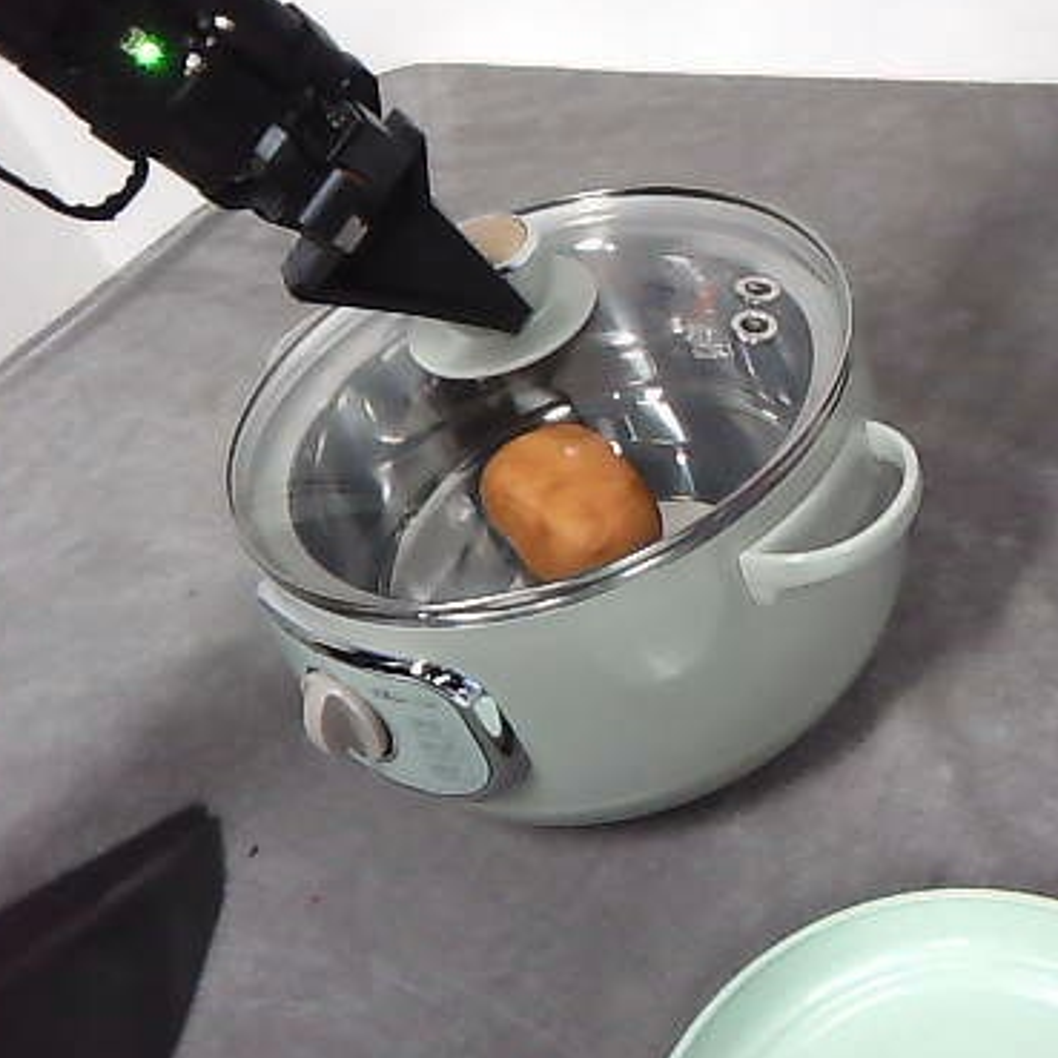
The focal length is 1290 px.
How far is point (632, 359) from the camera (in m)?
0.562
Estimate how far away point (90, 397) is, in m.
0.834
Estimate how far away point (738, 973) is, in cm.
44.1
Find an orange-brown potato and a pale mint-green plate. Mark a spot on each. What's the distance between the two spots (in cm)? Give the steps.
Orange-brown potato: pixel (563, 494), depth ~ 49.1 cm
Pale mint-green plate: pixel (944, 1053), depth ~ 39.7 cm
Difference in the image plane ~ 21.4 cm
Depth difference = 49.1 - 39.7 = 9.4 cm
Total distance = sqrt(difference in the image plane**2 + depth difference**2) = sqrt(21.4**2 + 9.4**2) = 23.4 cm
